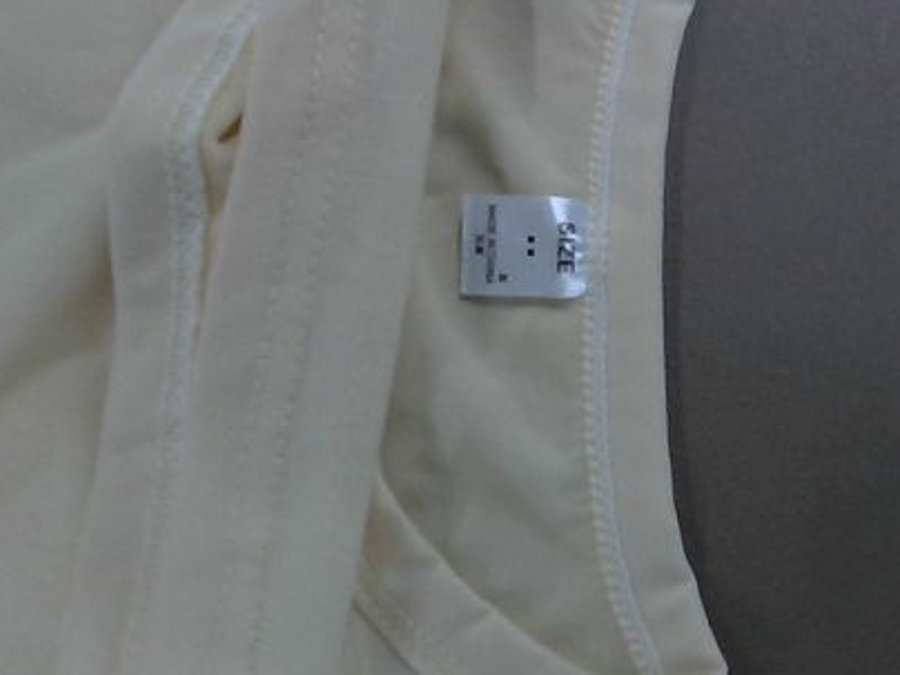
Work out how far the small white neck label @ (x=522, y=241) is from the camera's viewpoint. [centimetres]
Approx. 20 centimetres.

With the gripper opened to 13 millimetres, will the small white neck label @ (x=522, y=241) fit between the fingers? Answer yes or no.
No.

